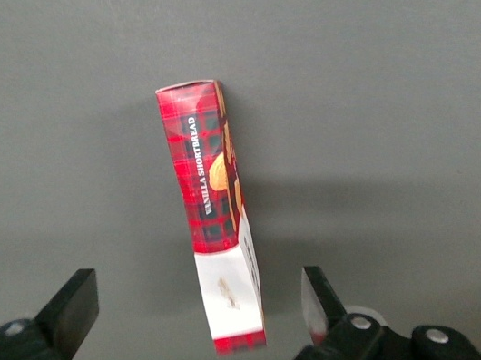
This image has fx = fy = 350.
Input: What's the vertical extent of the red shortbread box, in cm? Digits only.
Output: 10.4
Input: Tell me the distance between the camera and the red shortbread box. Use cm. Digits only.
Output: 23.9
